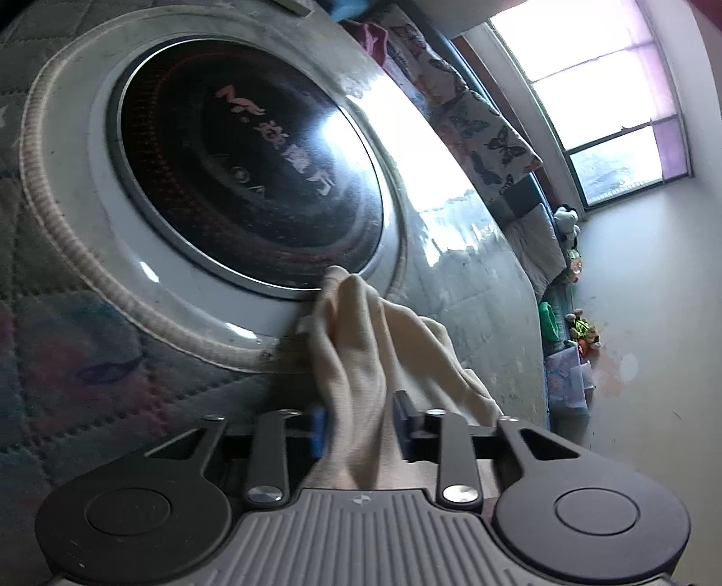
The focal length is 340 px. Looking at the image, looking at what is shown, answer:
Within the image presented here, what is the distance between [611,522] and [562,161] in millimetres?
3037

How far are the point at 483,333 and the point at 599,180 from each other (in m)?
3.14

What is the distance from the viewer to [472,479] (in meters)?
0.07

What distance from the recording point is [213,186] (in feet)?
0.52

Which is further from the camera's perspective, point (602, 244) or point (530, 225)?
point (602, 244)

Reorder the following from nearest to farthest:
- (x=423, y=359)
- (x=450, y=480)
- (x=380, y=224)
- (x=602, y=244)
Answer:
(x=450, y=480) → (x=423, y=359) → (x=380, y=224) → (x=602, y=244)

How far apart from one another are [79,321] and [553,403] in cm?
219.6

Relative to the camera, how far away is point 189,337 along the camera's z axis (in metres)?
0.13

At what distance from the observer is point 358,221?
0.833 ft

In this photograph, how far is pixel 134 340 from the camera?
11.0 centimetres

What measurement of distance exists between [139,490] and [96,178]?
13.7 cm

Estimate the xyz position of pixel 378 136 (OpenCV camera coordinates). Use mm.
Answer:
(16, -196, 321)

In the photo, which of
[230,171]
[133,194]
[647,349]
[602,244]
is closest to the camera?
[133,194]

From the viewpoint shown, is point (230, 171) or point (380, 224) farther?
point (380, 224)

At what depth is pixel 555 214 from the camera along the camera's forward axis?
2.12 m

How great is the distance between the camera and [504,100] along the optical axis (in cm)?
169.8

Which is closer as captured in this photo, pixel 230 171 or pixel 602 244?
pixel 230 171

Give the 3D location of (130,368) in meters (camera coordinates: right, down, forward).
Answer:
(-0.090, 0.019, 0.106)

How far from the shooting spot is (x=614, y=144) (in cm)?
202.0

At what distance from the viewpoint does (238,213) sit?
169 mm

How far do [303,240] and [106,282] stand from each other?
12.3cm

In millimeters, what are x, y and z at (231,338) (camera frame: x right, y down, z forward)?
(-61, 9, 147)

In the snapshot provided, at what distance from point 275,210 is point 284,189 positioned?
0.02m
